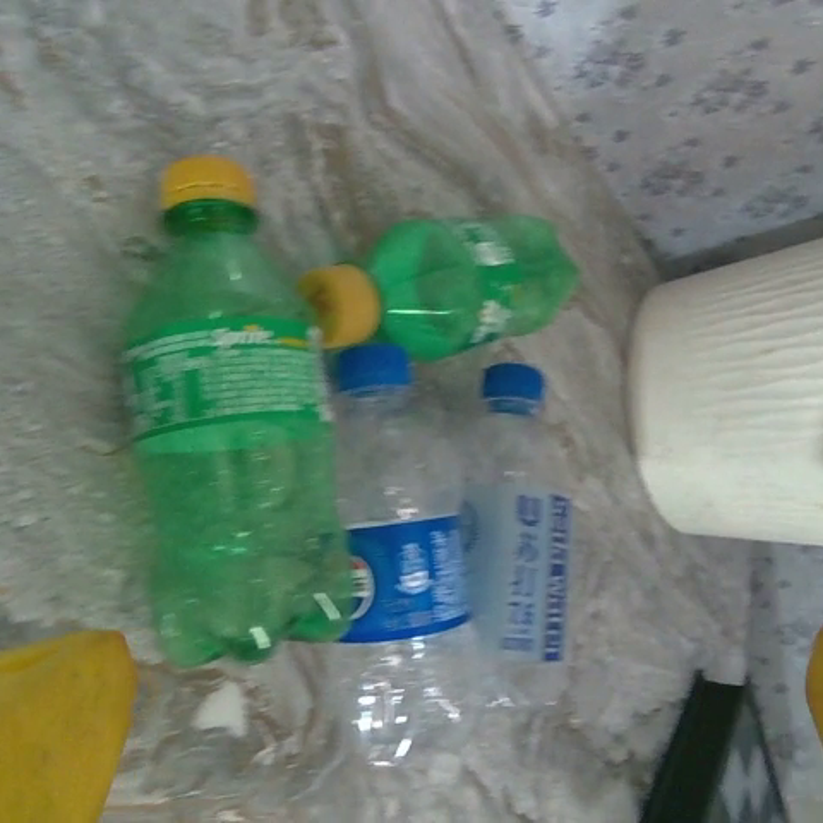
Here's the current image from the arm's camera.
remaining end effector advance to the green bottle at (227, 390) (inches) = 4.1
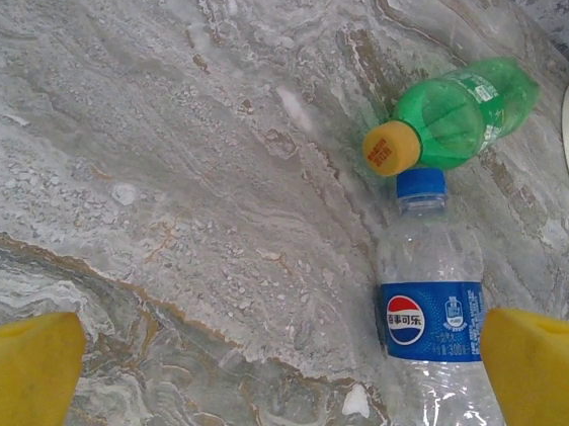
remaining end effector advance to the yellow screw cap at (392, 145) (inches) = 5.7
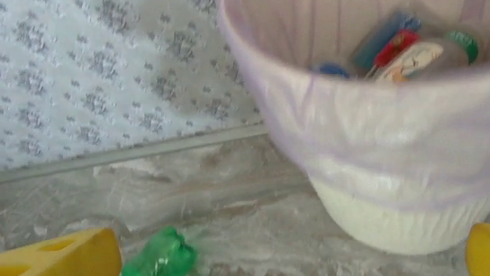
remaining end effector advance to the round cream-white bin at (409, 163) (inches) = 3.7
